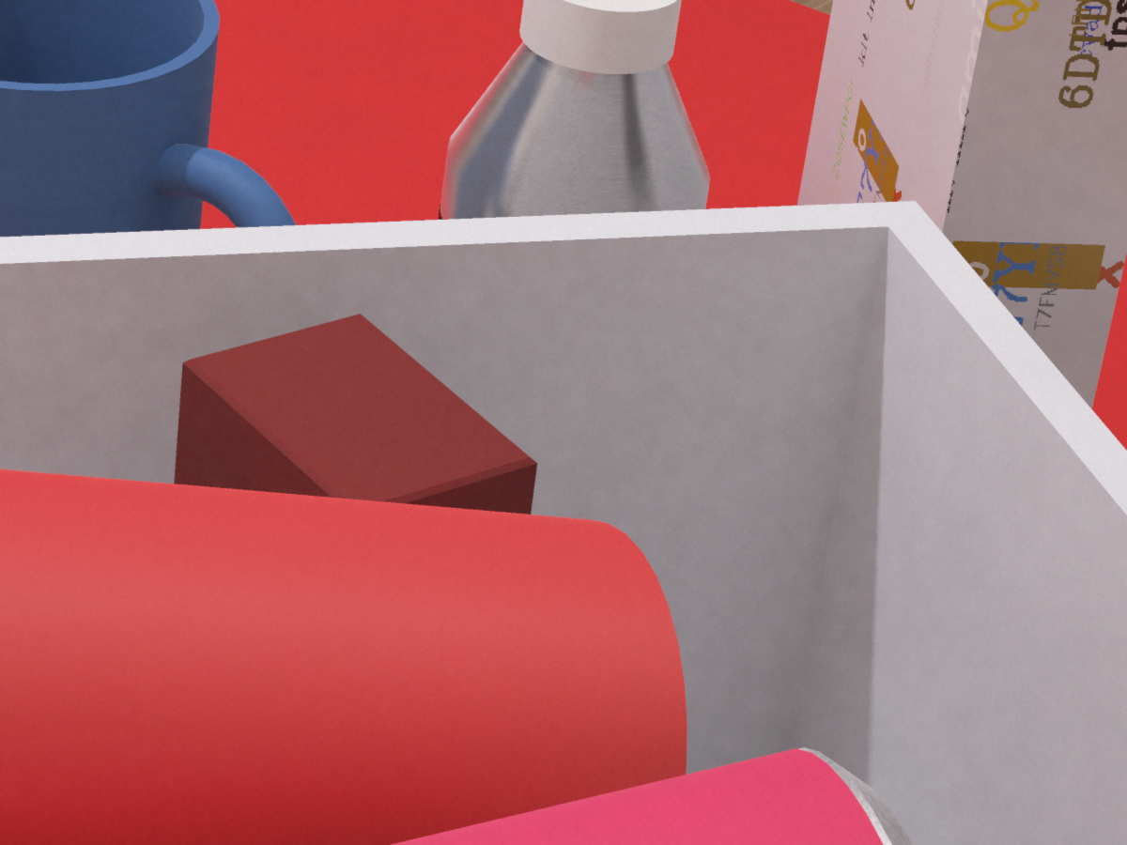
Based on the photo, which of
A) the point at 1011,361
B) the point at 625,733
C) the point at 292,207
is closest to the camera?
the point at 625,733

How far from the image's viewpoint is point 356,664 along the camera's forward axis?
0.522m

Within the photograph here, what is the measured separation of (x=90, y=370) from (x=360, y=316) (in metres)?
0.052

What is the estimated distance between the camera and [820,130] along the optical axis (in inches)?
32.49

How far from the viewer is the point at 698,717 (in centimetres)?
74.6

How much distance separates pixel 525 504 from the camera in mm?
615

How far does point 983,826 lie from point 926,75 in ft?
0.513

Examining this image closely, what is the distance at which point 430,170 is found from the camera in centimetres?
96.9

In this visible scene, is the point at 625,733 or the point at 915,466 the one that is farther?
the point at 915,466

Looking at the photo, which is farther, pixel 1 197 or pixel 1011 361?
pixel 1 197

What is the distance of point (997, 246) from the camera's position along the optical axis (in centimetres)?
74.9

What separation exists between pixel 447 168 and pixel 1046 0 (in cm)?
12.5

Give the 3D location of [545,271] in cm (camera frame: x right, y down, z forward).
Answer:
(-0.3, -2.6, 68.3)

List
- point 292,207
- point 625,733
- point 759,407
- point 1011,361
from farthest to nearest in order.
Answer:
point 292,207 > point 759,407 > point 1011,361 > point 625,733

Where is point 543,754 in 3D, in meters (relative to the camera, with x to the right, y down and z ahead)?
(-0.003, 0.045, 0.532)

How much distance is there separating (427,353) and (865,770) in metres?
0.116

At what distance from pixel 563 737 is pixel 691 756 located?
0.719ft

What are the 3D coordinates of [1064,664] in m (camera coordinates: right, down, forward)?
(0.082, 0.039, 0.646)

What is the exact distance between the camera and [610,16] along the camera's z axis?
0.746 m

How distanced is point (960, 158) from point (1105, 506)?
12.6 centimetres

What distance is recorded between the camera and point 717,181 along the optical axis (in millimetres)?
984

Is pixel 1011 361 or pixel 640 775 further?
pixel 1011 361

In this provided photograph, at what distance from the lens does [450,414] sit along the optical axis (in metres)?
0.620
